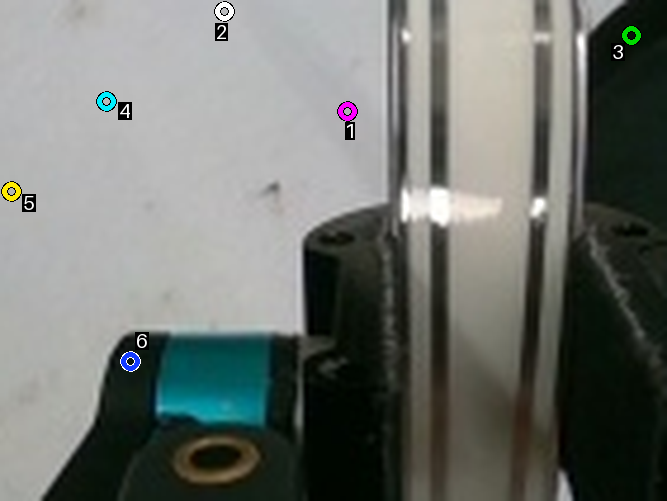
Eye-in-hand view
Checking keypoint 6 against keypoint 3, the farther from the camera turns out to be keypoint 3.
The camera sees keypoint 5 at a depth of 37 centimeters.
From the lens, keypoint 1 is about 35 centimeters away.
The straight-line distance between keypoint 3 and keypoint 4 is 19 centimeters.
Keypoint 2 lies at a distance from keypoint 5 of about 10 centimeters.
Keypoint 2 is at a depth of 39 centimeters.
